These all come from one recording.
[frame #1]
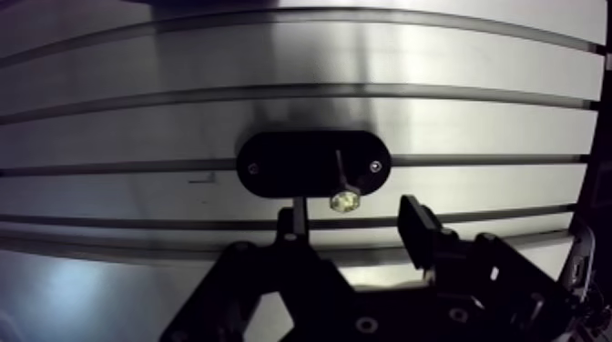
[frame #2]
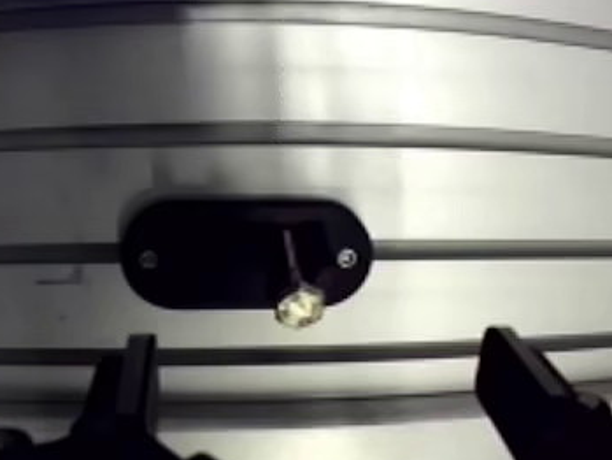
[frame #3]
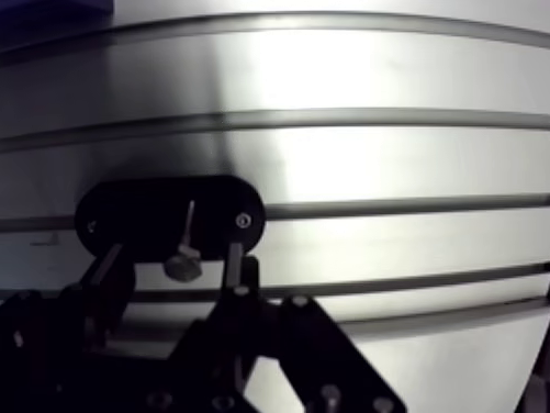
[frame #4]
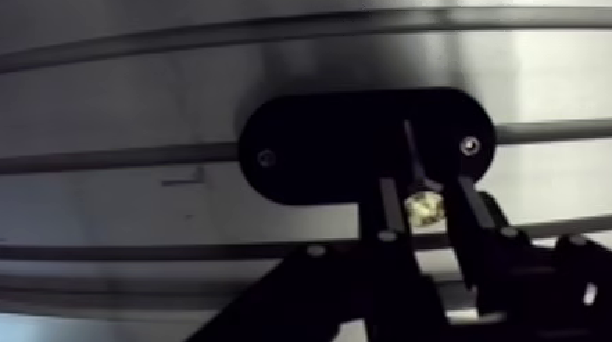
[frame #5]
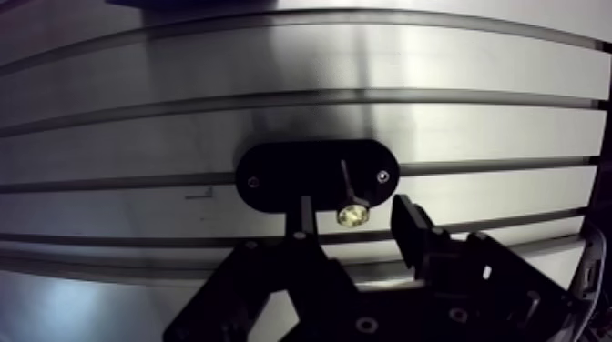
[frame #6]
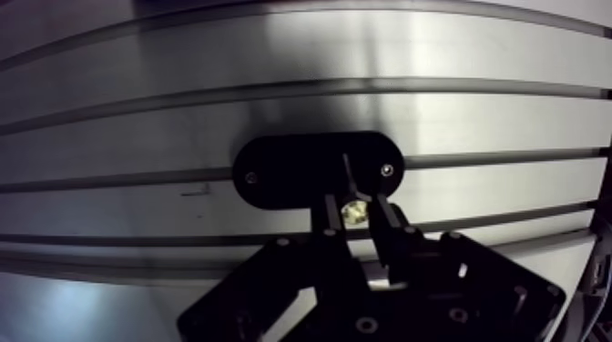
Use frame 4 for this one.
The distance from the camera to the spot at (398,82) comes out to 20.7 centimeters.
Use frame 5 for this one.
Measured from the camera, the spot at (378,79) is 20.4 centimeters away.
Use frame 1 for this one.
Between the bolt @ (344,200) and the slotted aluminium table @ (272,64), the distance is 9.6 centimeters.
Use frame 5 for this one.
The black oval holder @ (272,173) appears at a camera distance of 21.6 centimeters.
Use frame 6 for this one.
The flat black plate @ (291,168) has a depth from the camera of 20.6 centimeters.
